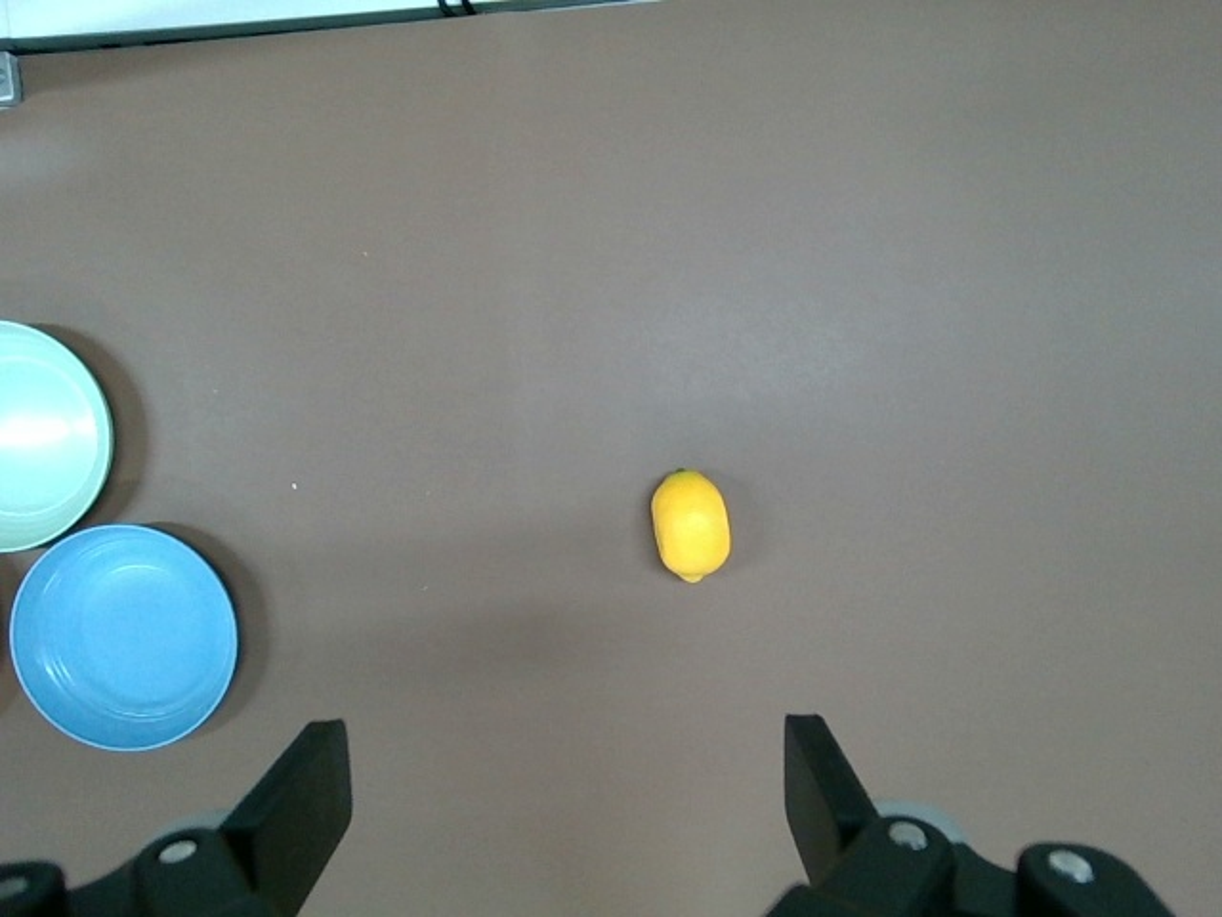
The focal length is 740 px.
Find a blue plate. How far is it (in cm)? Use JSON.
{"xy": [125, 625], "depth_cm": 64.8}
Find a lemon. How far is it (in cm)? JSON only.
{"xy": [690, 507], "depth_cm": 58.8}
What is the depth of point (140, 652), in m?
0.649
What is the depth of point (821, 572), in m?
0.640
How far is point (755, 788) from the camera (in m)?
0.653
